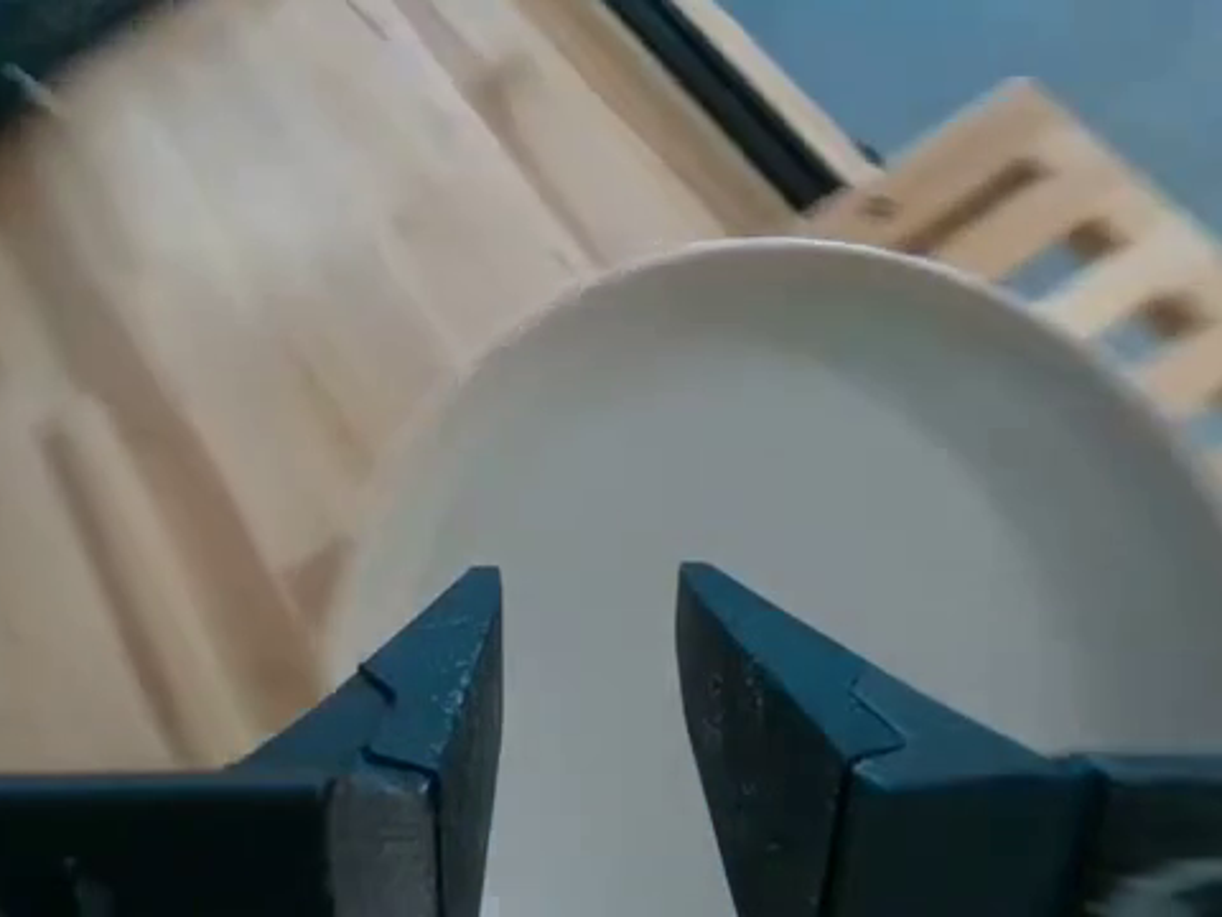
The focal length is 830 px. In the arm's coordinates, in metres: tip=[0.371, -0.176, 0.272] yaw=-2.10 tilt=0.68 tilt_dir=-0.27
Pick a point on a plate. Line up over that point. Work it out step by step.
Plate: pixel (790, 411)
Going straight down, the gripper lands at: (636, 651)
Error right in the picture: about 0.040 m
Error up in the picture: about 0.055 m
Picture right, in the arm's axes = (cos(yaw), sin(yaw)) = (cos(-2.10), sin(-2.10)) = (-0.505, -0.863)
Picture up, in the arm's axes = (-sin(yaw), cos(yaw)) = (0.863, -0.505)
Move = error right * picture right + error up * picture up = 0.040 * (-0.505, -0.863) + 0.055 * (0.863, -0.505) = (0.027, -0.062) m
Target = tip + move = (0.371, -0.176) + (0.027, -0.062) = (0.398, -0.238) m
Length of the move = sqrt(0.027^2 + (-0.062)^2) = 0.068 m
Lined up before the move (within 0.02 m)? 0.068 >= 0.02, so no
